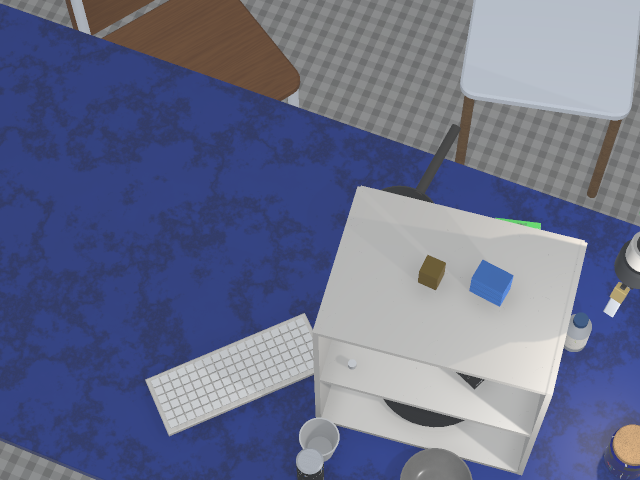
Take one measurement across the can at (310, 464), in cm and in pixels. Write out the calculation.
True size: about 5.2 cm
Opposite edges: (296, 464), (323, 464)
Apparent size = 323 - 296 = 27 px
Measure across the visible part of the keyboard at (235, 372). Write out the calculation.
True size: about 13.0 cm
Opposite edges: (225, 346), (248, 402)
Apparent size = sqrt((248 - 225)^2 + (402 - 346)^2) = 61 px
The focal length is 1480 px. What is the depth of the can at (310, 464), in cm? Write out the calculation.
Depth = focal length * true size / apparent size = 1480 * 5.2 / 27 = 285.0 cm
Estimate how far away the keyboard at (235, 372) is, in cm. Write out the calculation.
Depth = focal length * true size / apparent size = 1480 * 13.0 / 61 = 315.4 cm
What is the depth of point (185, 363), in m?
3.042
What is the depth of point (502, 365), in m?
2.550
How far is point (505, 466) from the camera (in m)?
2.942
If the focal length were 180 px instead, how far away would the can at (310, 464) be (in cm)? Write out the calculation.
Depth = focal length * true size / apparent size = 180 * 5.2 / 27 = 34.7 cm
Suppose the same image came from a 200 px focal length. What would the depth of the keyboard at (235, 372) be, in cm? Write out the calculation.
Depth = focal length * true size / apparent size = 200 * 13.0 / 61 = 42.6 cm
